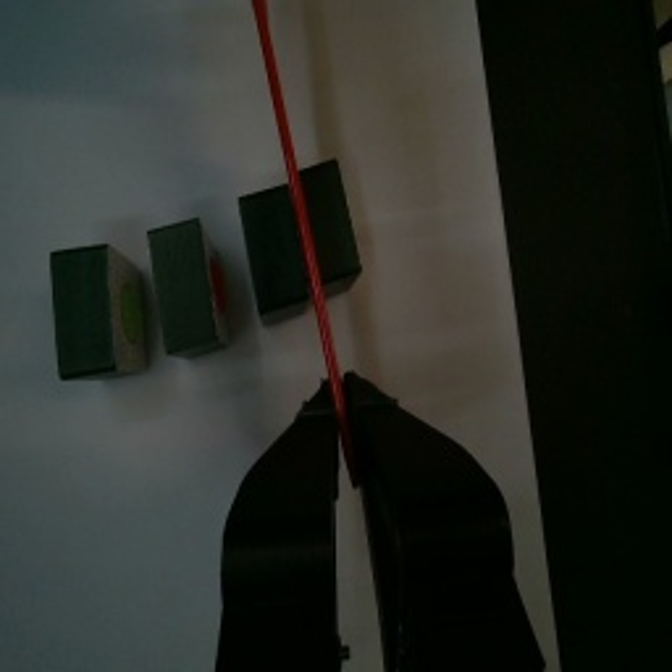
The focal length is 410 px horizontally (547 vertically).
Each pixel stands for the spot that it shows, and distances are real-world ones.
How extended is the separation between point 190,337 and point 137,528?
0.244ft

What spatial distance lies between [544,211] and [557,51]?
61mm

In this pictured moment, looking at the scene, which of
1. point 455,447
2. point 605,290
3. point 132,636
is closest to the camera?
point 455,447

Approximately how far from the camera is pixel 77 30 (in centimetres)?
17.4

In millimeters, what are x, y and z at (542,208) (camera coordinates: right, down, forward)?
(99, -49, 194)

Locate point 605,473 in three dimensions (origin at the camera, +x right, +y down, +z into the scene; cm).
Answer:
(12.9, 4.7, 19.3)

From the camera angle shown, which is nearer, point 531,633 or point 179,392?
point 531,633

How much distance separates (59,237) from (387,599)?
0.556 ft

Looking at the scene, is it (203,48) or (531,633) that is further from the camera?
(203,48)

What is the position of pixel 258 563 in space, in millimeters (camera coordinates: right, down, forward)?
(-14, 29, 70)

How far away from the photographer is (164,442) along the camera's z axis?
0.172 meters

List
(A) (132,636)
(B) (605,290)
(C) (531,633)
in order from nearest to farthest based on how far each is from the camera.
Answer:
(C) (531,633) → (A) (132,636) → (B) (605,290)

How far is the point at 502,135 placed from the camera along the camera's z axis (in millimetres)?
193

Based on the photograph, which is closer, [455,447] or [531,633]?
[531,633]

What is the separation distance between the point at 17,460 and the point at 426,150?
0.671 feet

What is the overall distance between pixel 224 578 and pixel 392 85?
0.175 metres

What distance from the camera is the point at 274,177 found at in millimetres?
181

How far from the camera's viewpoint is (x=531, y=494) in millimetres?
189

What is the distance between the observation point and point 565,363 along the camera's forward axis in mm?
193

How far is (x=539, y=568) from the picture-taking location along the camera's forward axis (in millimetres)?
188

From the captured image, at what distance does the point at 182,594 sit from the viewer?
171 millimetres

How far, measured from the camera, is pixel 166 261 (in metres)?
0.141

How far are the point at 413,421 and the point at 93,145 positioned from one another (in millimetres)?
164
